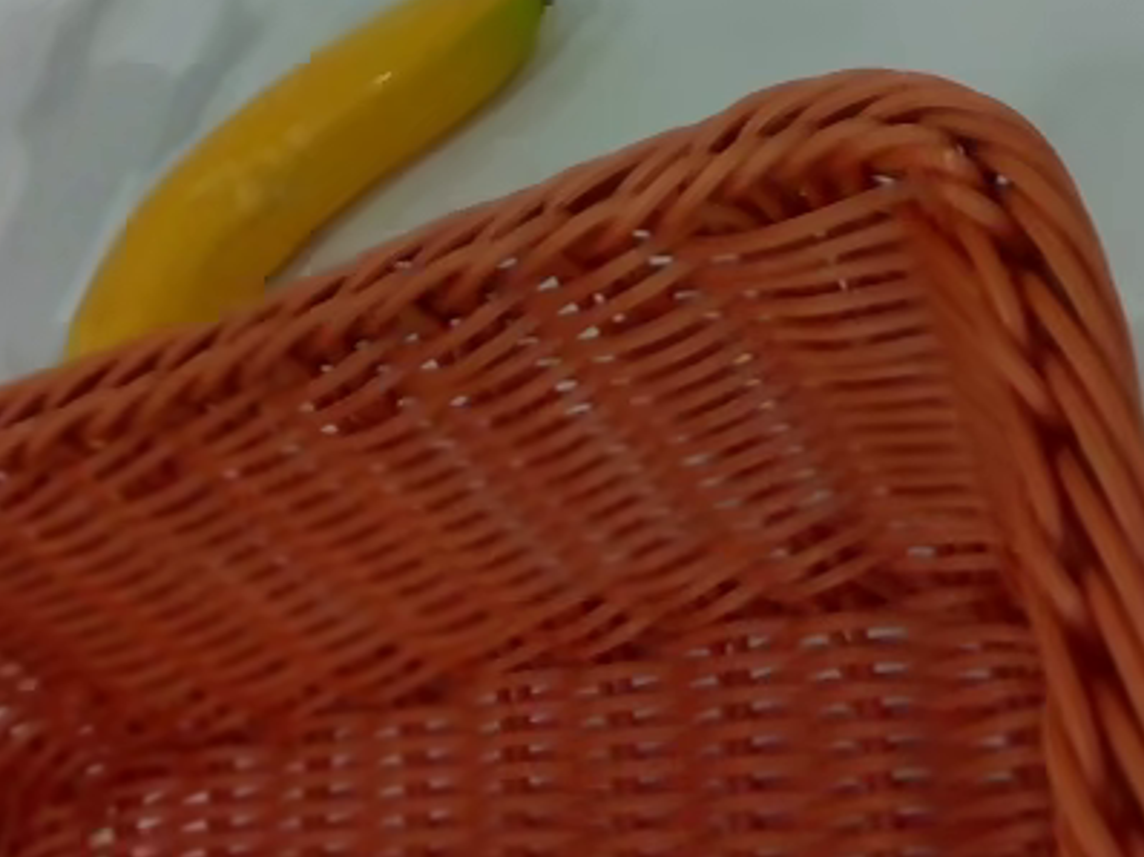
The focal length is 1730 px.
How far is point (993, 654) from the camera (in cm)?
32.4
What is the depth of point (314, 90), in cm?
48.5
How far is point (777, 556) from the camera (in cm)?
34.6
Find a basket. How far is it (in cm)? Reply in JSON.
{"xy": [688, 513], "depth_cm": 34.1}
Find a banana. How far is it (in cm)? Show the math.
Position in the image: (395, 84)
Endpoints: (251, 101), (343, 208)
Apparent size = √((343 − 251)² + (208 − 101)²) = 141 px
Real size ≈ 3.9 cm
Depth = focal length × real size ÷ apparent size = 1730 × 3.9 ÷ 141 = 47.9 cm
